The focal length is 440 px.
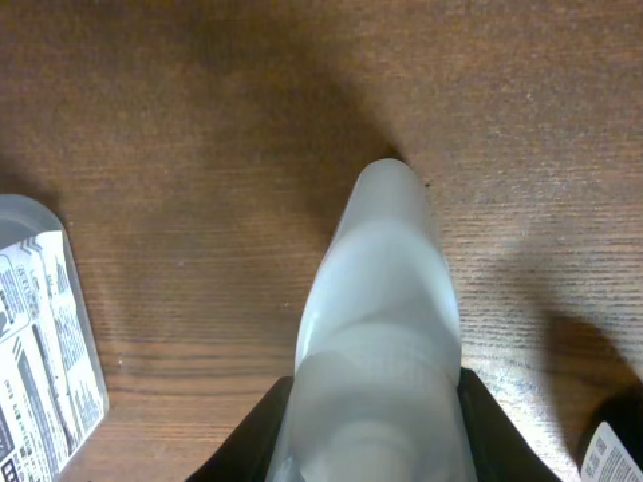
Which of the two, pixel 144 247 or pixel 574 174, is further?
pixel 144 247

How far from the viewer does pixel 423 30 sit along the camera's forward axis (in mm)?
148

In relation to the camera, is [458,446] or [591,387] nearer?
[458,446]

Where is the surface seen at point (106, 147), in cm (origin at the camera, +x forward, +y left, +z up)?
(17.6, 8.4, 3.6)

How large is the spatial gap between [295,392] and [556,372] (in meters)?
0.150

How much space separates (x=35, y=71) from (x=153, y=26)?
0.050m

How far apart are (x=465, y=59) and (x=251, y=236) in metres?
0.105

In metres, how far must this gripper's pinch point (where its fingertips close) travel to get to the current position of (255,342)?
0.109

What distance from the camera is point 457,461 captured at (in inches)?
2.80

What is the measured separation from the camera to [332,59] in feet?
0.508

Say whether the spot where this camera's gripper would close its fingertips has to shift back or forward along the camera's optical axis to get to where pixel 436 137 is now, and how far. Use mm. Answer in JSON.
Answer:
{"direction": "forward", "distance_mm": 65}

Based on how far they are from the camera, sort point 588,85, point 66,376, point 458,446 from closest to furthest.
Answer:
point 458,446, point 588,85, point 66,376

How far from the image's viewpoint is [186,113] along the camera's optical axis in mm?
168

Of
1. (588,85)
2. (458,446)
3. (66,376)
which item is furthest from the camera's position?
(66,376)

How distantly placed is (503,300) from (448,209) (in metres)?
0.047

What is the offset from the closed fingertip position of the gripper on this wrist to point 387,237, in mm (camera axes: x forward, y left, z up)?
(8, -9, 35)

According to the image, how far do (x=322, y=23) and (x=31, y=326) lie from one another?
0.149m

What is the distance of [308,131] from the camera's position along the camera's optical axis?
0.539 ft

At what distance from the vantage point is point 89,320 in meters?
0.202

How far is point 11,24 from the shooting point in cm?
16.5

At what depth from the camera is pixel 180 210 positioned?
0.592ft

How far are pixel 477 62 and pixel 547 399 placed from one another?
0.149 metres

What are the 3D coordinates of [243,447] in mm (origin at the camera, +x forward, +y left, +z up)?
(65, 11, -30)

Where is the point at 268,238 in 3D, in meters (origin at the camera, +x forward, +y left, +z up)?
(0.180, 0.021, 0.001)

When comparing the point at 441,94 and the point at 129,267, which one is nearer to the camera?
the point at 441,94

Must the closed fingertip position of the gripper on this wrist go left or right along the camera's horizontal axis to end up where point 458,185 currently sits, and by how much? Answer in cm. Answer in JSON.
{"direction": "right", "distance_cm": 4.6}

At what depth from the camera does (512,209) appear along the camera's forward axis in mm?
164
